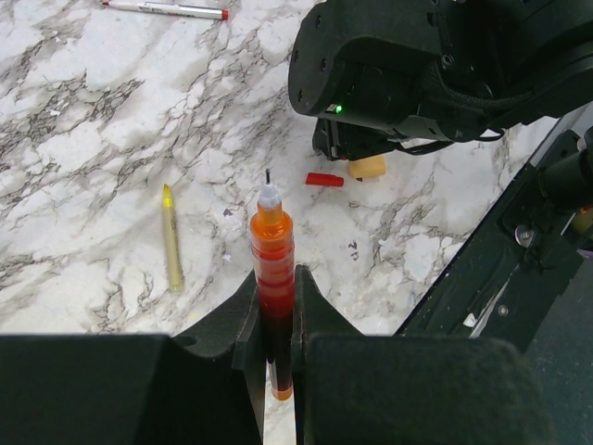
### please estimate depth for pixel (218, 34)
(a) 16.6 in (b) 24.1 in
(a) 16.6 in

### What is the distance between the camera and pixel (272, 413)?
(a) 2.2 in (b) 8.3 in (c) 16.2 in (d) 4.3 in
(d) 4.3 in

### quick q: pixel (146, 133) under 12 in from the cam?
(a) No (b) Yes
(a) No

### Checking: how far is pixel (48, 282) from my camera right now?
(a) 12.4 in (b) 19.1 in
(a) 12.4 in

